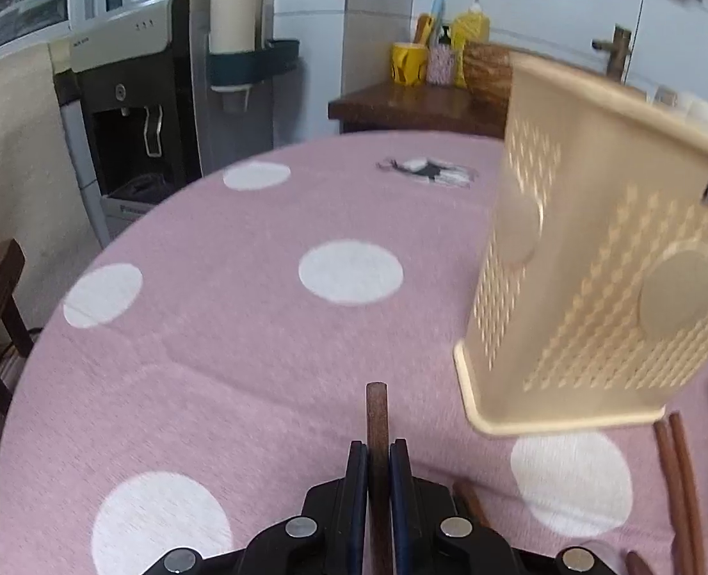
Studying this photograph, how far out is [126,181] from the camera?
0.78m

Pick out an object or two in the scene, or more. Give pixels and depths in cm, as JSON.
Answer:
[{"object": "utensil basket", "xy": [602, 307], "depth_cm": 11.4}, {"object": "pink dotted tablecloth", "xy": [224, 358], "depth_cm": 20.5}]

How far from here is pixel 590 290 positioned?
0.363 feet

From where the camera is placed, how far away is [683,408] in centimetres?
17.6

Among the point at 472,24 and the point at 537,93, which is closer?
the point at 537,93

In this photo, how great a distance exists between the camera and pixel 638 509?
0.13 m

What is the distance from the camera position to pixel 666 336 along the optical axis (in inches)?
4.91

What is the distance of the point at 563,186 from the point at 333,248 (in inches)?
7.96

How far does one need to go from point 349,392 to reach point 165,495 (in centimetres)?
10.3

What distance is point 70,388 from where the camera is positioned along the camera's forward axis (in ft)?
0.60

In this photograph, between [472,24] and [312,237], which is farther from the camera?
[472,24]

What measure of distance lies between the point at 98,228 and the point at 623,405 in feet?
3.28

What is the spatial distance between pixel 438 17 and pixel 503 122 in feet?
1.53

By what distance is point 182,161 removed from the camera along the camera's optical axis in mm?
621

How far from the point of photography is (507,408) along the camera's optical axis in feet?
0.53

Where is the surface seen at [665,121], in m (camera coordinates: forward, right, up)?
(0.070, 0.076, 0.047)

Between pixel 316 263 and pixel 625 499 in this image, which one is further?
pixel 316 263

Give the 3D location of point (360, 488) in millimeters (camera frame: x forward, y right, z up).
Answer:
(84, 1, -47)
